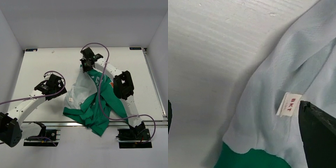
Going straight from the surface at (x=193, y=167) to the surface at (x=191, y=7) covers 18 cm.
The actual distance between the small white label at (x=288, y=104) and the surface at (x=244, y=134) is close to 6 cm.
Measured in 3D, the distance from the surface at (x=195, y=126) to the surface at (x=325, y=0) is 19 cm.
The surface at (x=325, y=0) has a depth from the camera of 22 cm.
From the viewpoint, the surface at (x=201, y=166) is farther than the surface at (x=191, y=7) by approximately 6 cm.
